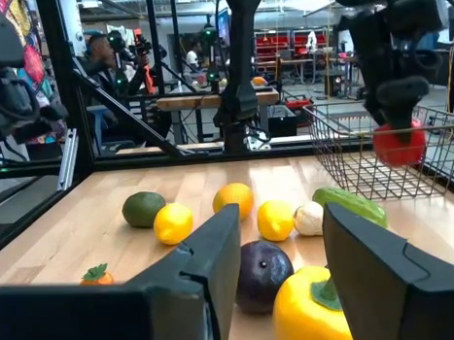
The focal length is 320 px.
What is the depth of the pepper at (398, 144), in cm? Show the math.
Real size: about 8.1 cm
Edges: (374, 149), (426, 140)
Size in the image = sqrt((426 - 374)^2 + (149 - 140)^2) = 53 px
Distance from the camera = focal length * real size / size in the image = 320 * 8.1 / 53 = 48.9 cm
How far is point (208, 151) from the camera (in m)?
0.836
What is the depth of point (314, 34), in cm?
448.9
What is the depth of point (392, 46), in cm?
48.3
